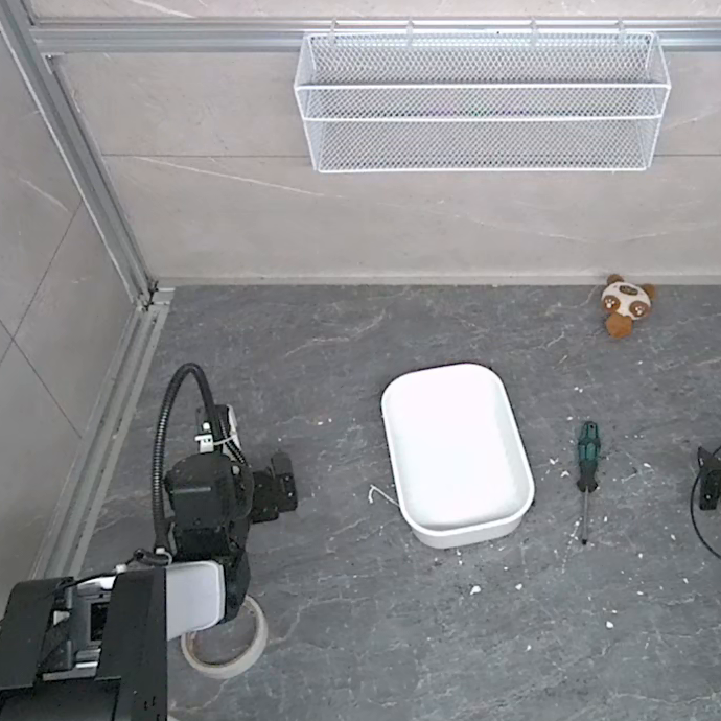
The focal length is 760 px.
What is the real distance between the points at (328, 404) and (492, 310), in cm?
29.6
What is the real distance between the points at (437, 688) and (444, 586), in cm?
11.5
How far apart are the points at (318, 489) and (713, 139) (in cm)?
72.1
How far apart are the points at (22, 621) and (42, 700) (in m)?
0.053
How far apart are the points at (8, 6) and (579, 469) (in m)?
0.885
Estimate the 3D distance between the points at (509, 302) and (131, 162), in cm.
59.1
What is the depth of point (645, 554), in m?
0.937
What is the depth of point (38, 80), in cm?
95.1
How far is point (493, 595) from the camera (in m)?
0.905
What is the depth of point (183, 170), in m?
1.095
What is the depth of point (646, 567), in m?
0.929
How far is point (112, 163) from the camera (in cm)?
109.4
